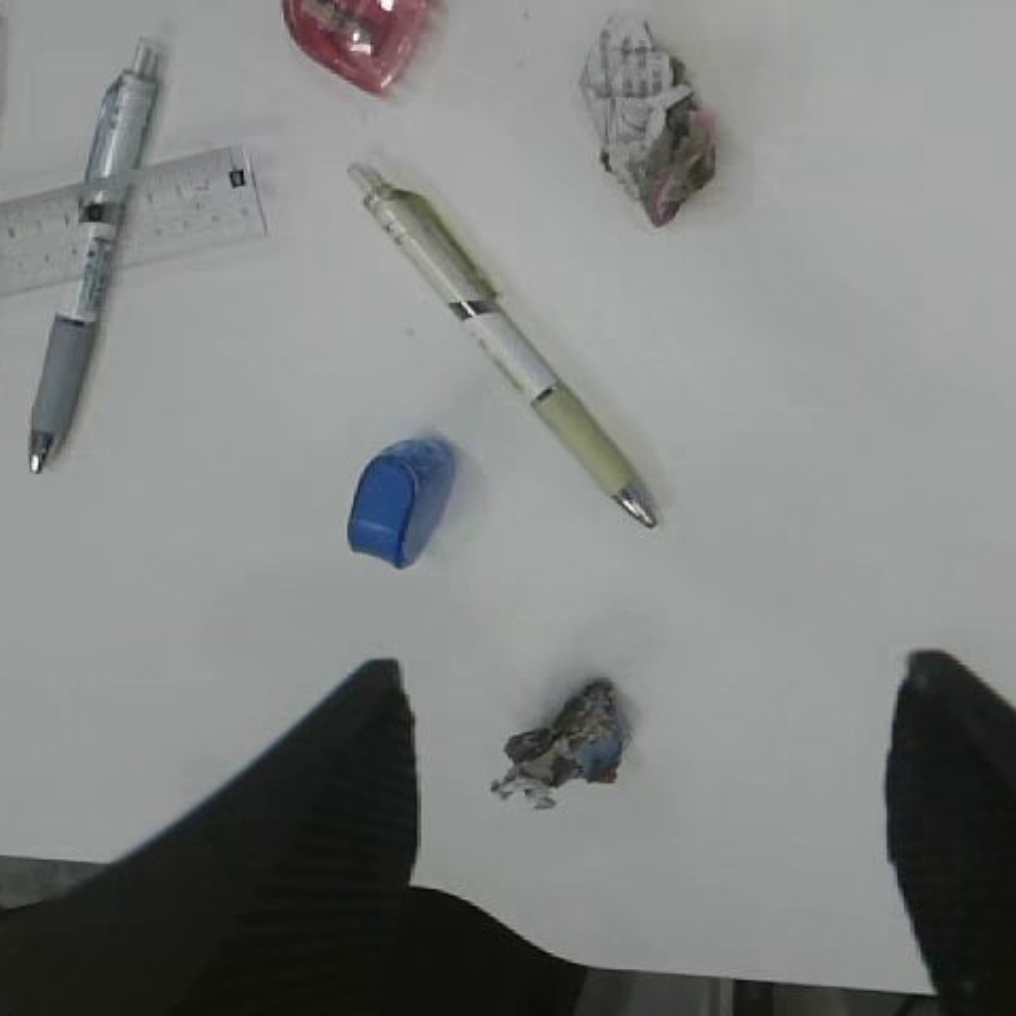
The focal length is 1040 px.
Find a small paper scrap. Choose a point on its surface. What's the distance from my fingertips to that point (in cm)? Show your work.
Where the fingertips would meet: pixel (645, 686), depth ≈ 12.1 cm
Small paper scrap: pixel (659, 142), depth ≈ 30.0 cm
Forward = object depth - fingertip depth = 30.0 - 12.1 = 17.9 cm
Right of the fingertips ≈ 0.2 cm
Down from the fingertips ≈ -11.9 cm
Distance = √(forward² + right² + down²) = √(17.9² + 0.2² + (-11.9)²) = 21.5 cm
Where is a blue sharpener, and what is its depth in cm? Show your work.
Location: (405, 487)
Opposite edges: (379, 556), (422, 441)
Size in the image = √((422 - 379)² + (556 - 441)²) = 123 px
True size ≈ 3.8 cm
Depth = focal length · true size / size in the image = 1040 · 3.8 / 123 = 32.1 cm
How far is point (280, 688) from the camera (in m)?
0.362
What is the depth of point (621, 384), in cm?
33.5
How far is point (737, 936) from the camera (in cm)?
35.1
